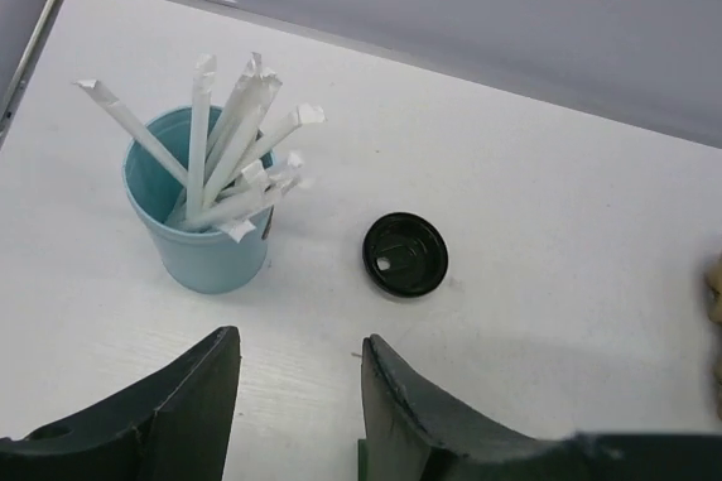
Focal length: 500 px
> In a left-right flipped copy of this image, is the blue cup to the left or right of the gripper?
Right.
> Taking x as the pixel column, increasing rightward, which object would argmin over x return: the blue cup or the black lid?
The blue cup.
